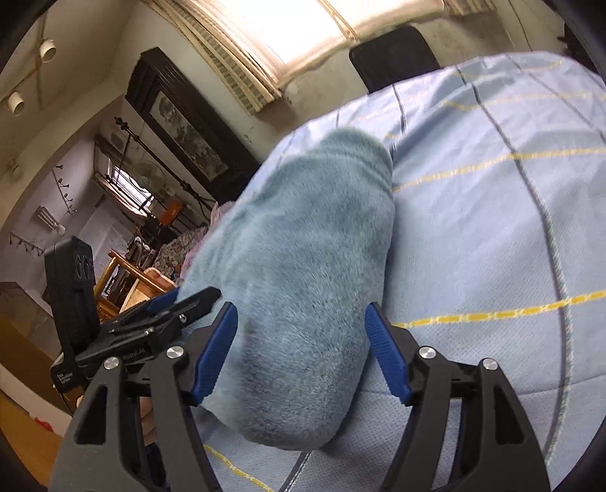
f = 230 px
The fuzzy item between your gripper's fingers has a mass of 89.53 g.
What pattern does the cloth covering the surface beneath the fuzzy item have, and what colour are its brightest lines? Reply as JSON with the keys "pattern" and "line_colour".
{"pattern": "criss-crossing lines", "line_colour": "yellow"}

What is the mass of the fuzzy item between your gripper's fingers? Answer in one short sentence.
The fuzzy item has a mass of 89.53 g.

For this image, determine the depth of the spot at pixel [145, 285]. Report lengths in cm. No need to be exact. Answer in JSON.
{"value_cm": 73}

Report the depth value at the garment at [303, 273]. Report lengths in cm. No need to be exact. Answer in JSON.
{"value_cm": 14}

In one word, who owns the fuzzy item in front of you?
Unknown

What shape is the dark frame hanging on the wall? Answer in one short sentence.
The dark frame on the wall is rectangular.

